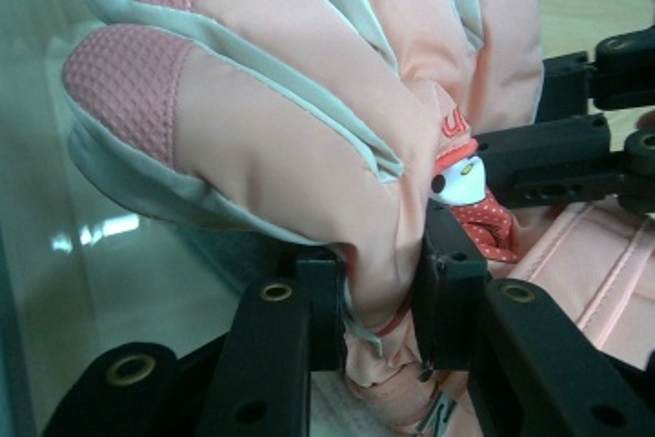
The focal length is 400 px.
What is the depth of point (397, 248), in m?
0.086
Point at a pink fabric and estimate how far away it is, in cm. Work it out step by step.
Pixel: (122, 64)
Edge pixels: (64, 83), (173, 98)
Size in pixels = sqrt((173 - 64)**2 + (98 - 83)**2) = 110 px
Real size ~ 1.8 cm
Distance = focal length * real size / size in pixels = 400 * 1.8 / 110 = 6.5 cm
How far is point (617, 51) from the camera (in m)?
0.116
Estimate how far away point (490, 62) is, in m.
0.096
